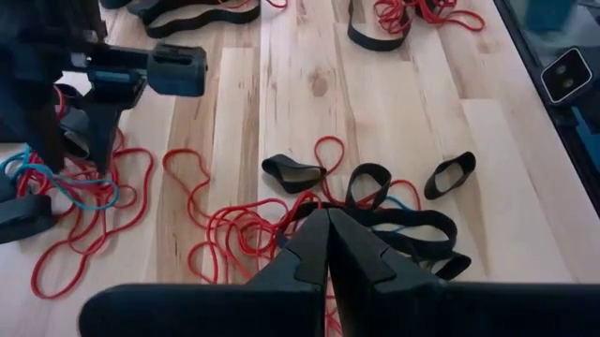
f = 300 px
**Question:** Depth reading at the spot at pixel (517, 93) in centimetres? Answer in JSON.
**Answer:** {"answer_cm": 34.0}

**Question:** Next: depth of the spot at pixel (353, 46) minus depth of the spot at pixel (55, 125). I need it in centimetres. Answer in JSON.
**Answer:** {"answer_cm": 14.3}

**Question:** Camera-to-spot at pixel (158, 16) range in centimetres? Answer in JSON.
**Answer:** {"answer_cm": 36.5}

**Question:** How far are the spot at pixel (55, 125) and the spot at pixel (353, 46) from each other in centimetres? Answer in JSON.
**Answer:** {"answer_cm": 30.2}

